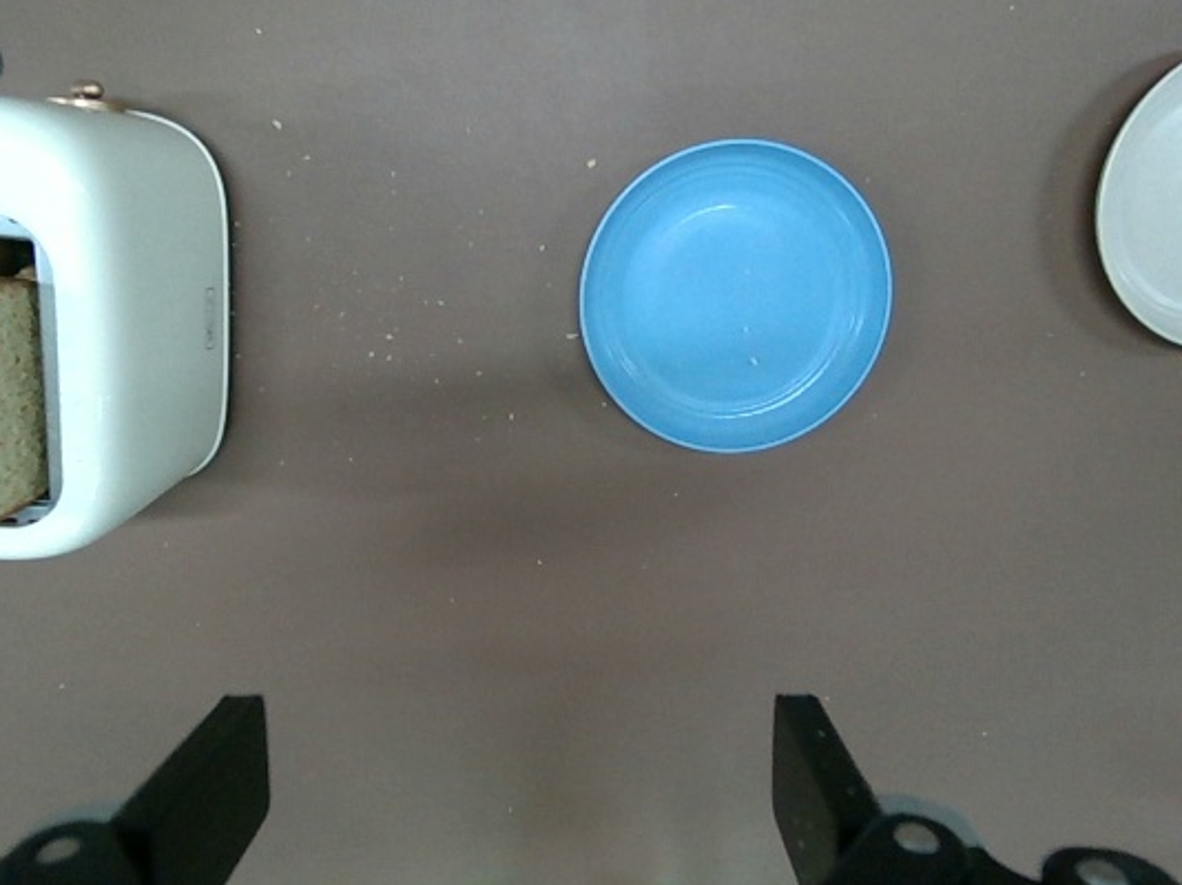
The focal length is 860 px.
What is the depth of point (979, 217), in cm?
55.8
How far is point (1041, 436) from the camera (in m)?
0.593
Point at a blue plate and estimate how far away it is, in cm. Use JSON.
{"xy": [735, 279], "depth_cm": 55.7}
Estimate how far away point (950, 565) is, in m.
0.613
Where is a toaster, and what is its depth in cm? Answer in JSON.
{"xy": [91, 191], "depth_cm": 39.0}
